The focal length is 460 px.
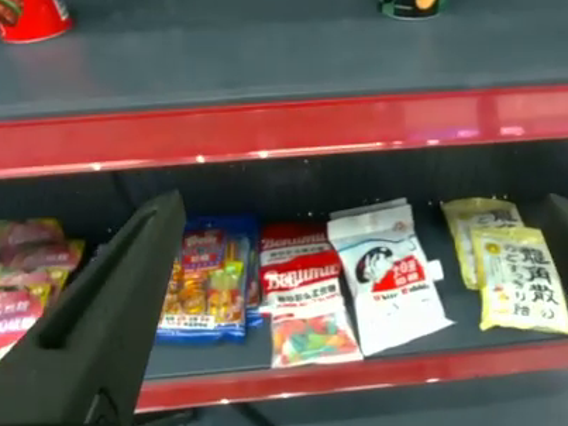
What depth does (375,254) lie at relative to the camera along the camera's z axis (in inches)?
27.17

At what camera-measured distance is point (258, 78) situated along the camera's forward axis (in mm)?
369

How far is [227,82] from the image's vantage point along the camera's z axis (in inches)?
14.44

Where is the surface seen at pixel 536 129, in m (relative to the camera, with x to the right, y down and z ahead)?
(0.193, -0.064, 0.337)

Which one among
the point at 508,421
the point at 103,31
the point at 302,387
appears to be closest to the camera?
the point at 103,31

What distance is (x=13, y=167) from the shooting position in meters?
0.360

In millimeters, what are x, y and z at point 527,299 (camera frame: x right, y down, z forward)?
(357, 127, 640)

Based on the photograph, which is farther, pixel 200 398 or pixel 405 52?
pixel 200 398

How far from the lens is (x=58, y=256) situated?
79.5 centimetres

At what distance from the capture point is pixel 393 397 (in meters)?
0.971

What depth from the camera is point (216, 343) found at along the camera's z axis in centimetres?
66.0

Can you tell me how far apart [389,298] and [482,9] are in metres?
0.389

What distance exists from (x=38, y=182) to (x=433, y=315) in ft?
2.105

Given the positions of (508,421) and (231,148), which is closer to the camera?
(231,148)

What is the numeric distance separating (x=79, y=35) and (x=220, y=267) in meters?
0.371

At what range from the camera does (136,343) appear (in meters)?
0.096

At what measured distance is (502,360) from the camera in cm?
62.8

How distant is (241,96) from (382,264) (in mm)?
410

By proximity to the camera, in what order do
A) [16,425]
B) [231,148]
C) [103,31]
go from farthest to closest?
[103,31], [231,148], [16,425]

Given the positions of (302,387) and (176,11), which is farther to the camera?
(302,387)

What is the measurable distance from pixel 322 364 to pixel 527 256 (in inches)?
14.44

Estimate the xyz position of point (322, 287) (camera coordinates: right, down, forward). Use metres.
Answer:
(0.056, 0.108, 0.664)

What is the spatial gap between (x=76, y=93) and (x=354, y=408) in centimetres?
83.7
